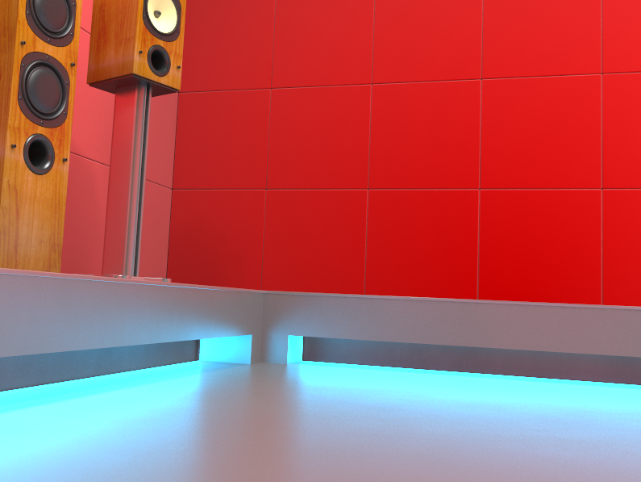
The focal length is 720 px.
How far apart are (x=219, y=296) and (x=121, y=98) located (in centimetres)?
73

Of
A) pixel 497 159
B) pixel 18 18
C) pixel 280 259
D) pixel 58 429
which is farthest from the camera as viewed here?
pixel 280 259

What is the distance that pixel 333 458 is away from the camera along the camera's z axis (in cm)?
103

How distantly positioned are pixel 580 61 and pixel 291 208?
143cm

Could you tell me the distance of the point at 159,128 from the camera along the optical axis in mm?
3417

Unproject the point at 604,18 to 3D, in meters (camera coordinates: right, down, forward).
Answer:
(1.23, -0.96, 3.13)

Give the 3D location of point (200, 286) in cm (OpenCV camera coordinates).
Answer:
(-34, 13, 202)

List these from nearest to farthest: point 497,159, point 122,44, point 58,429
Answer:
point 58,429
point 122,44
point 497,159

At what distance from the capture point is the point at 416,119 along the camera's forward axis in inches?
130

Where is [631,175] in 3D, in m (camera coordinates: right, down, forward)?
(1.30, -0.27, 3.04)

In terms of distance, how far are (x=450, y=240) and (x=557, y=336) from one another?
97 centimetres

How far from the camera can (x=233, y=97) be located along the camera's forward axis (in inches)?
139

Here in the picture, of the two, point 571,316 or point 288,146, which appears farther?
point 288,146

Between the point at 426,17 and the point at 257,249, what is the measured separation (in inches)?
52.9

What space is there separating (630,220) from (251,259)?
1.68 metres

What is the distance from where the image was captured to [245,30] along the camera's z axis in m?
3.55

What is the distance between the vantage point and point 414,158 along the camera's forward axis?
10.7 feet

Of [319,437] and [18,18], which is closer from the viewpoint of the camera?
[319,437]

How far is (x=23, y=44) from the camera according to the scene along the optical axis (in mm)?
1659

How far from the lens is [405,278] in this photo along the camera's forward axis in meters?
3.24

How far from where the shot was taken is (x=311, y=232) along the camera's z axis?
3364 mm

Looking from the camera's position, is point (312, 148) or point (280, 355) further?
point (312, 148)

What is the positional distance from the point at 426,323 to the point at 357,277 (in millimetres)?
913
